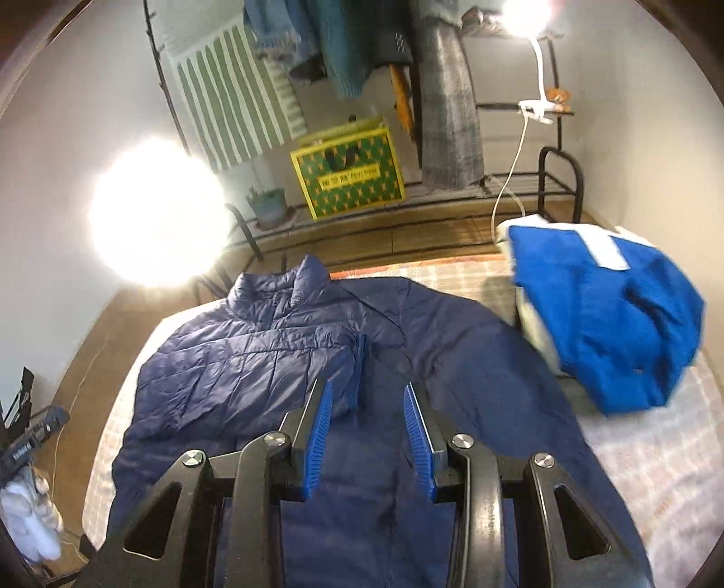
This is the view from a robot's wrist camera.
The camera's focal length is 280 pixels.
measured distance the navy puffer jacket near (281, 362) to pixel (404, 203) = 0.764 m.
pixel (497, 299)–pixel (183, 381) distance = 0.506 m.
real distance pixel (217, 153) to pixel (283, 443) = 1.197 m.
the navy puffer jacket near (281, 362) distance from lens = 0.352 m.
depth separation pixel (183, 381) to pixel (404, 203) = 0.547 m.
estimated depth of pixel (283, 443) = 0.073 m.
